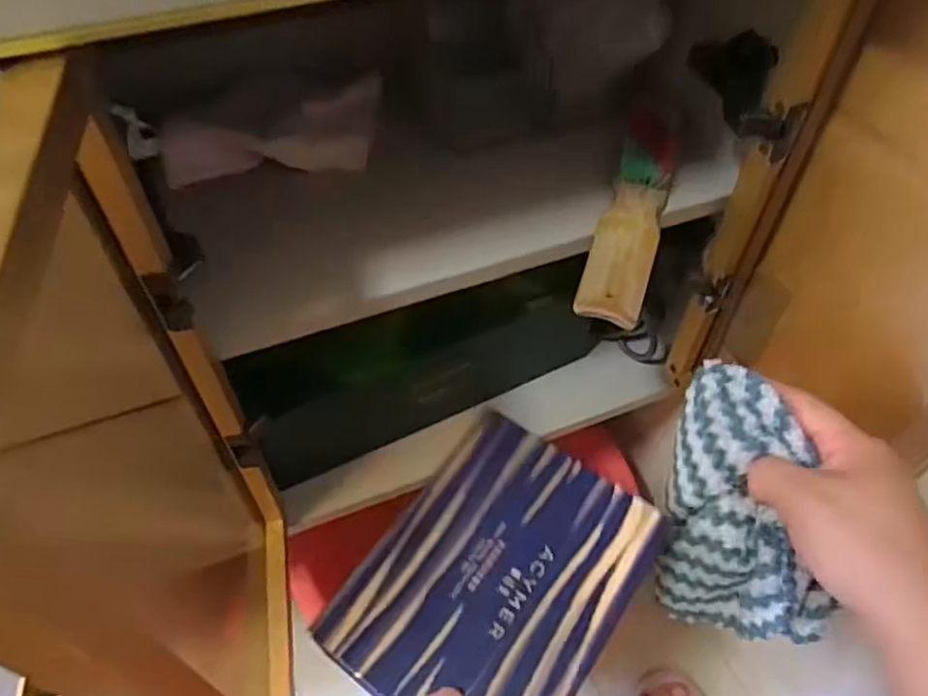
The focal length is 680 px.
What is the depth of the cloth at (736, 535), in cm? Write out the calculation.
Opposite edges: (744, 366), (744, 638)
True span ~ 14.0 cm
Span in the image = 638 - 366 = 272 px
Depth = focal length * true span / span in the image = 680 * 14.0 / 272 = 35.0 cm
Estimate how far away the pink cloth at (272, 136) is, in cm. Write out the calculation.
Opposite edges: (158, 139), (377, 117)
True span ~ 15.5 cm
Span in the image = sqrt((377 - 158)**2 + (139 - 117)**2) = 220 px
Depth = focal length * true span / span in the image = 680 * 15.5 / 220 = 47.9 cm
